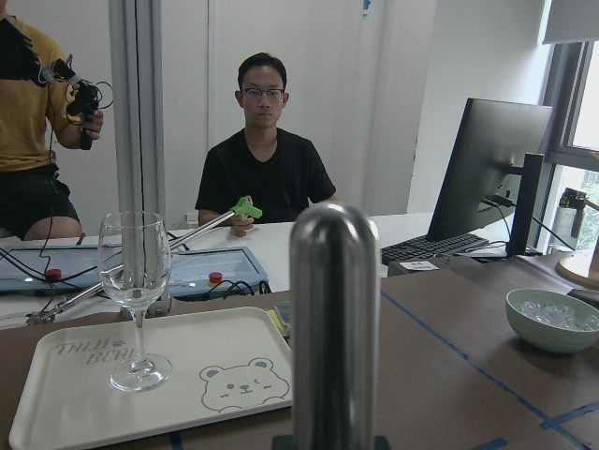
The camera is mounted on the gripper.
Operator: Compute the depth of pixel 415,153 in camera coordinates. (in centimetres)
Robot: Around 234 centimetres.
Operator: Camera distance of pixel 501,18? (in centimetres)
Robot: Around 232 centimetres.
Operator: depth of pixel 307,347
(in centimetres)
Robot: Around 10 centimetres.
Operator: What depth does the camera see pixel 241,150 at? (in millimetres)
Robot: Around 1681 millimetres.
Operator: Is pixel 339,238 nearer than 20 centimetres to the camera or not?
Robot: Yes.
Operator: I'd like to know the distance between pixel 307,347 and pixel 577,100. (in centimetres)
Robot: Around 314 centimetres.
